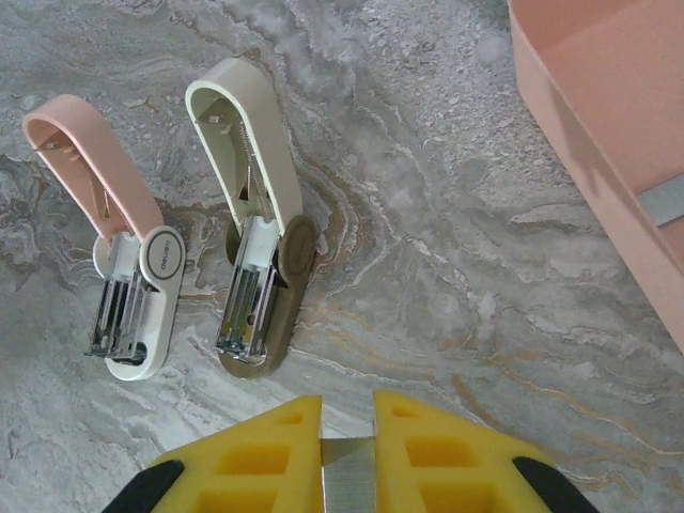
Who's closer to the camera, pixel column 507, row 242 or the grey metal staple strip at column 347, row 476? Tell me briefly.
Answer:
The grey metal staple strip at column 347, row 476.
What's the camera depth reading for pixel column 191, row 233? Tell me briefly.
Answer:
Looks like 7.6 in.
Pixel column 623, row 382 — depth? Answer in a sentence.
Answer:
I'd say 5.1 in.
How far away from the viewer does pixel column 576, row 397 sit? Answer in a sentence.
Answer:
It's about 5.2 in away.
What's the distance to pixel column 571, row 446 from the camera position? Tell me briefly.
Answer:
5.1 in.
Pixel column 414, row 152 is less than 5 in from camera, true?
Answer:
no
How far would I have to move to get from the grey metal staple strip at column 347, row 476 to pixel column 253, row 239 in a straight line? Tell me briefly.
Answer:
Best guess: 3.6 in.
